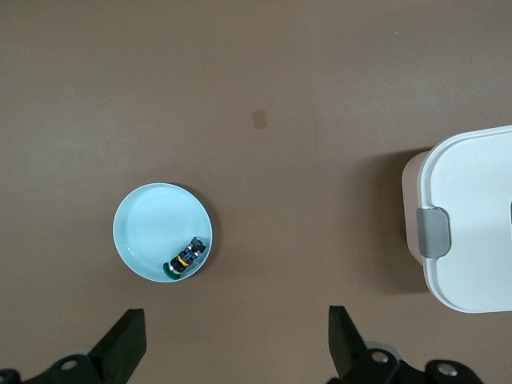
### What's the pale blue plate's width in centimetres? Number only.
18.4

